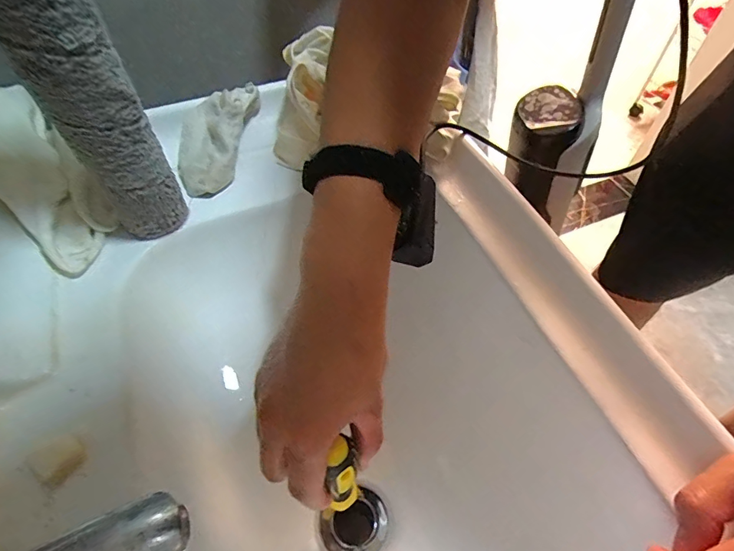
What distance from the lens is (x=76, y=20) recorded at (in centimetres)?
25.1

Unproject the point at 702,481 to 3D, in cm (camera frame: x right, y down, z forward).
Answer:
(18.8, 11.5, 24.3)

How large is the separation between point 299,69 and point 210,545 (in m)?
0.406

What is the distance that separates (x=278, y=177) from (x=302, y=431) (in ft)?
0.865

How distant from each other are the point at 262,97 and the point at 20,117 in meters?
0.221

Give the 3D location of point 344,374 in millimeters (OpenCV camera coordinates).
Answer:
(-14, 61, 266)

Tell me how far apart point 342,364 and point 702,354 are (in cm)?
128.1

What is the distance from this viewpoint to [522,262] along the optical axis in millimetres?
377

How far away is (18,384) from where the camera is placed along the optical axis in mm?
303

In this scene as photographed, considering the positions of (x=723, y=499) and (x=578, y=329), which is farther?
(x=578, y=329)

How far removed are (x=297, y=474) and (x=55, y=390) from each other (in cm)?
19.2

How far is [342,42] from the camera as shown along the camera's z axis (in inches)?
12.27

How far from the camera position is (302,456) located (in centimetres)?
25.4

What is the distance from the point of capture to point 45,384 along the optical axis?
0.310m

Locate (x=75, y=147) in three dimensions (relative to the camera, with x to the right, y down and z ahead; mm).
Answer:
(-202, -89, 302)

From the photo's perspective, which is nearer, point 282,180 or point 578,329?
point 578,329

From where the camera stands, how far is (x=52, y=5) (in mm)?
239

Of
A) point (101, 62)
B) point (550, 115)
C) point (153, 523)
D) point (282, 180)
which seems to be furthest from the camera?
point (550, 115)

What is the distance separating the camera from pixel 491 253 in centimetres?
38.8

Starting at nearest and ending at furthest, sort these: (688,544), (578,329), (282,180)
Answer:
(688,544) < (578,329) < (282,180)

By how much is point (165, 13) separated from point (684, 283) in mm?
754

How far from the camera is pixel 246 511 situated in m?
0.351

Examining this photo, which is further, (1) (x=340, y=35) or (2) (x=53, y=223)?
(2) (x=53, y=223)
